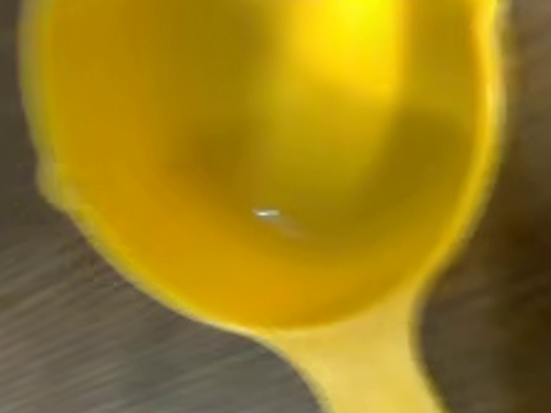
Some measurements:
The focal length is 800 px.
<question>In this picture, how far from the camera is the surface at (223,228)?
[A] 2 in [B] 5 in</question>
<answer>B</answer>
<question>Which one's nearer, the surface at (87,201) or the surface at (65,325)?
[A] the surface at (87,201) [B] the surface at (65,325)</question>
<answer>A</answer>
<question>How much distance separates the camera from the surface at (502,241)?
[A] 15 in [B] 5 in [C] 8 in</question>
<answer>B</answer>
<question>Say how far the surface at (223,228) is from the surface at (25,147).
[A] 8 in [B] 2 in [C] 14 in [D] 4 in</question>
<answer>B</answer>
<question>I'd like the distance from the camera to the surface at (300,87).
[A] 8 in [B] 5 in</question>
<answer>B</answer>
